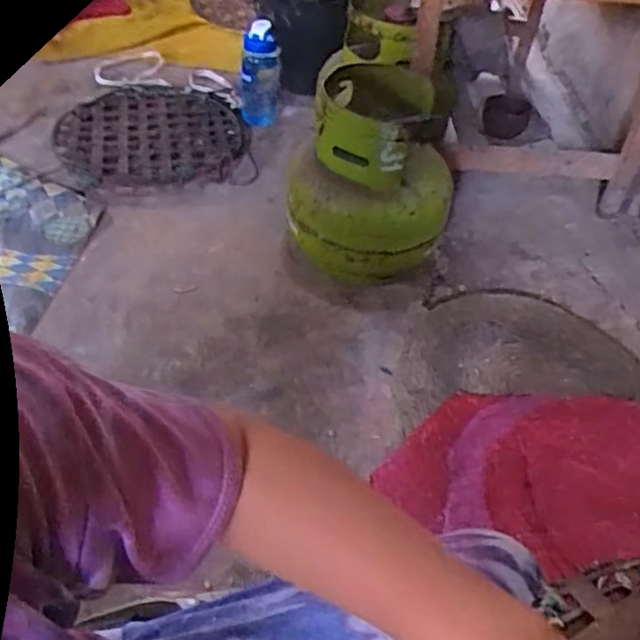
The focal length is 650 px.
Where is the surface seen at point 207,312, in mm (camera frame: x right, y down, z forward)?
(-159, -11, 922)

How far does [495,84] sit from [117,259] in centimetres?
90.4

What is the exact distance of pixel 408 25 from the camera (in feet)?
3.563

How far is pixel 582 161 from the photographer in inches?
48.31

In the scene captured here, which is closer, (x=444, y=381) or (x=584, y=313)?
(x=444, y=381)

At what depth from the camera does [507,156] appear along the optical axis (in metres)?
1.199

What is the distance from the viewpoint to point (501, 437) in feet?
2.849

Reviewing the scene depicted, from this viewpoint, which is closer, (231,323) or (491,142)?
(231,323)

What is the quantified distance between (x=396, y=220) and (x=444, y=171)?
0.106 m

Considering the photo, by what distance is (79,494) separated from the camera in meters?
0.267

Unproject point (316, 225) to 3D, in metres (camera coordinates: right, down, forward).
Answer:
(-0.006, -0.139, 0.963)

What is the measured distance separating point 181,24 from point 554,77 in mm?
897

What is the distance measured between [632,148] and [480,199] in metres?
0.300

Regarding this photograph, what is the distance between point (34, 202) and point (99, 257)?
0.586 feet

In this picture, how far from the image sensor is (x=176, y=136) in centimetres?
122.7

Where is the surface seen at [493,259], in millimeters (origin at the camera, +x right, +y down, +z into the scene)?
(305, -106, 1152)

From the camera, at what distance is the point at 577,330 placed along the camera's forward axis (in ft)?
3.515

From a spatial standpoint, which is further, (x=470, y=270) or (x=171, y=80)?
(x=171, y=80)

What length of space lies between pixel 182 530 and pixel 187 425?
54 mm

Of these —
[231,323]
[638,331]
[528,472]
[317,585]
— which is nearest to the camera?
[317,585]

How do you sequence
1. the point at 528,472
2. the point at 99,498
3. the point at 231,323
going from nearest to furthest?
1. the point at 99,498
2. the point at 528,472
3. the point at 231,323

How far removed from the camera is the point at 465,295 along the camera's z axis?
109.4 centimetres

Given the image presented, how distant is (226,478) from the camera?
365 millimetres
